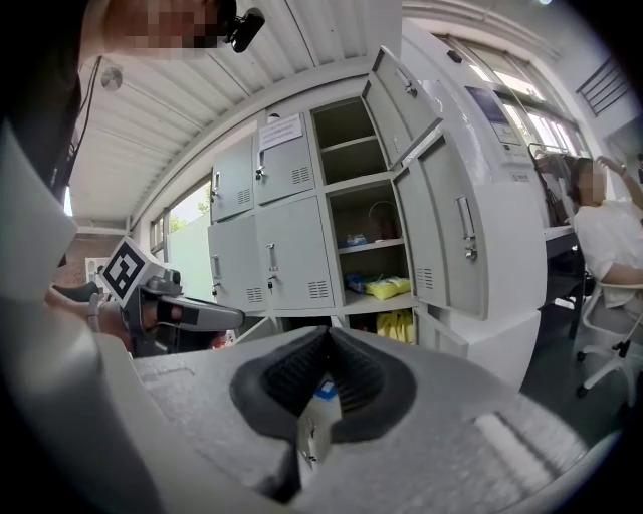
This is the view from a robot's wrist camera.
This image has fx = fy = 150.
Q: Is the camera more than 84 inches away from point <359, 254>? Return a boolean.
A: False
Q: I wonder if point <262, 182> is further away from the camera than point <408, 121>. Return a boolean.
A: True
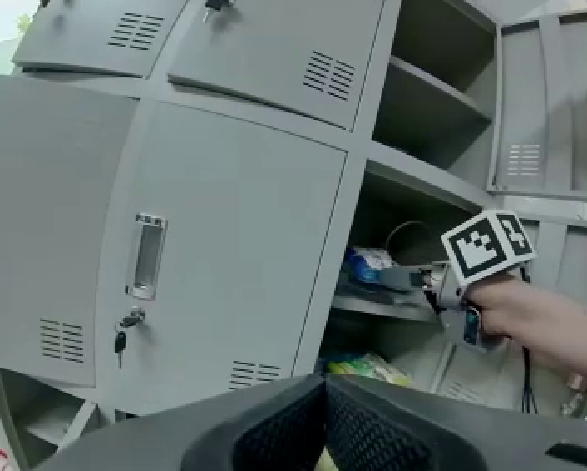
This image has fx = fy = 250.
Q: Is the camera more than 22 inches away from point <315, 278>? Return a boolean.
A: False
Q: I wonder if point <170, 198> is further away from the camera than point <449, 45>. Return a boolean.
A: False
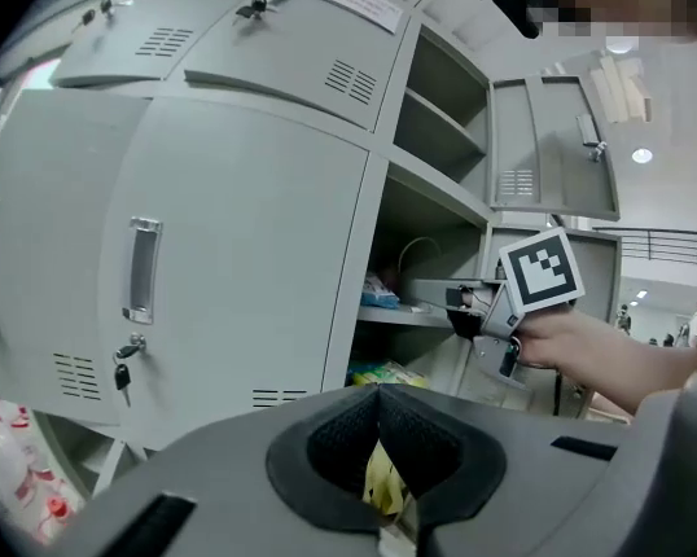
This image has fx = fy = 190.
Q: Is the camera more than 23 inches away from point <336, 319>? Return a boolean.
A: False
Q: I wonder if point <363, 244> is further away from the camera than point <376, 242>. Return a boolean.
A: False
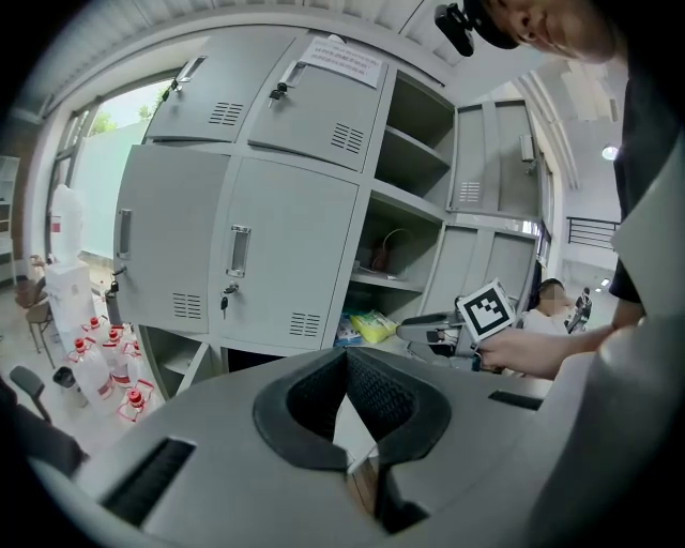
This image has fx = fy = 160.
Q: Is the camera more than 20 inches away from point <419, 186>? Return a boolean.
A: True
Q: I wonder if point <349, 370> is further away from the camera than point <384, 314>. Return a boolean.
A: False
